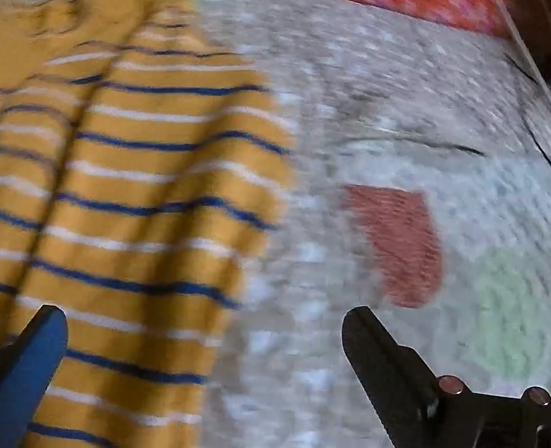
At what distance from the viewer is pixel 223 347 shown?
151 millimetres

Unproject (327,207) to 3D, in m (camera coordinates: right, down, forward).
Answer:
(0.027, -0.008, 0.183)

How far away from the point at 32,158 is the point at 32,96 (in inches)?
1.96

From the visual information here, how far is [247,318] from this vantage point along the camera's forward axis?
0.507 feet

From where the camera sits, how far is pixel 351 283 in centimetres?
16.3

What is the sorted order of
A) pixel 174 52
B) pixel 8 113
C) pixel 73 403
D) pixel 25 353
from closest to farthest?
pixel 25 353
pixel 73 403
pixel 8 113
pixel 174 52

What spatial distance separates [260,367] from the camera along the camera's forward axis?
0.475 ft

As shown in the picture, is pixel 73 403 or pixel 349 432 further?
pixel 349 432

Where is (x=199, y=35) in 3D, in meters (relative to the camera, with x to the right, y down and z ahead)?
(-0.048, -0.131, 0.218)

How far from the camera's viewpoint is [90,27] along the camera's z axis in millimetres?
274

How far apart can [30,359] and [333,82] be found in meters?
0.267

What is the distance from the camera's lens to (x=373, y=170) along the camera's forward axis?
225 mm

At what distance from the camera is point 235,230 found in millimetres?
156

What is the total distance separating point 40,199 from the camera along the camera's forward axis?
0.501 ft

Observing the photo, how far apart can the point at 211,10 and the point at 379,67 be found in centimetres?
17.2

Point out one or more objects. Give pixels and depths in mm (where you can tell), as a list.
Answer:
- sweater [66,214]: 149 mm
- white cable [524,40]

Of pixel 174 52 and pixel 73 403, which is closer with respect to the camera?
pixel 73 403

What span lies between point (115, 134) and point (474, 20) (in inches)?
21.69
